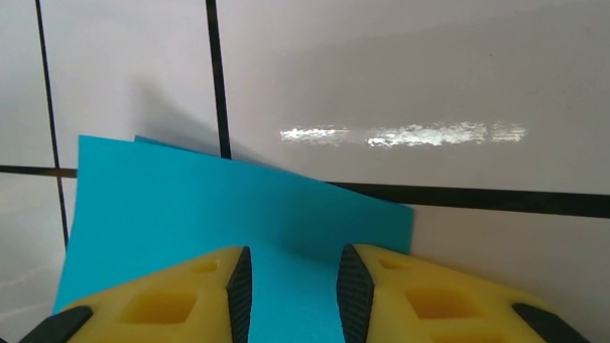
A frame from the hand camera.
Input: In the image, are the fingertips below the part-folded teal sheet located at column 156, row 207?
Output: yes
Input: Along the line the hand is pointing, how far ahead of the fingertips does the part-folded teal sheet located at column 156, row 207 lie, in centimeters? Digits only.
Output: 3.3
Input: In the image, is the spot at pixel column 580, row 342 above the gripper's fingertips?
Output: no
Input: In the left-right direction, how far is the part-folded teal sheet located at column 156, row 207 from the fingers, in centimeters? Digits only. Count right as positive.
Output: -4.6
